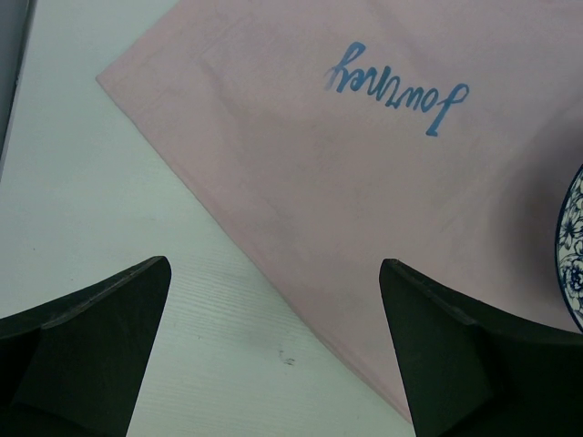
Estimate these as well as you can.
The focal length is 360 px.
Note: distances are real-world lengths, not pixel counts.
Q: How far is the spot at pixel <260, 258> to the spot at pixel <433, 230>? Roughly is fine.
A: 0.15 m
Q: Please report the distance between the lens and the spot at pixel <373, 307>. Roughly is fine.
A: 0.32 m
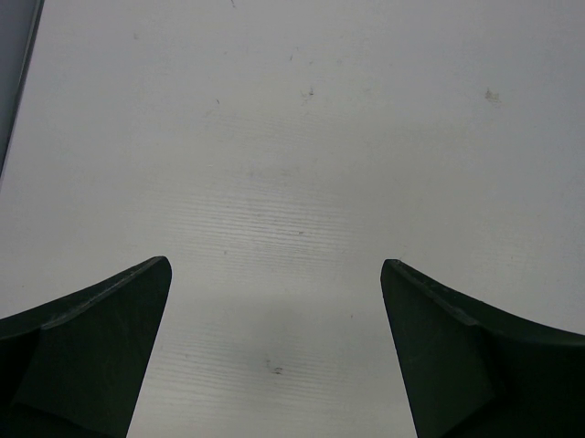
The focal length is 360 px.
Q: How far is the spot at pixel <467, 245> to the spot at pixel <478, 135>? Roughly is fine.
A: 0.11 m
Q: Please report the distance between the lens and the spot at pixel <240, 205>. Roughly is fine.
A: 0.34 m
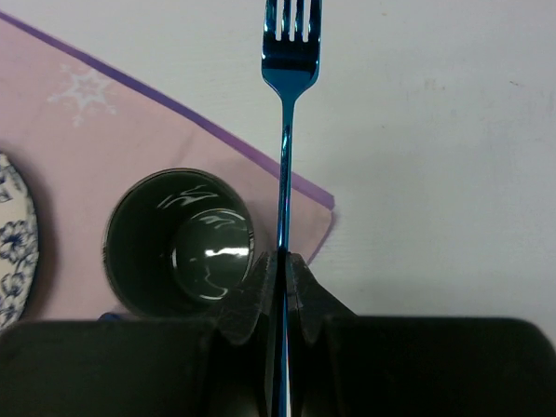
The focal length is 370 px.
Q: How far is the spot at pixel <258, 289> to the spot at pixel <542, 157>? Roughly is fine.
A: 0.27 m
Q: Please report the distance between the lens and the spot at pixel <88, 189>. Roughly is fine.
A: 0.31 m
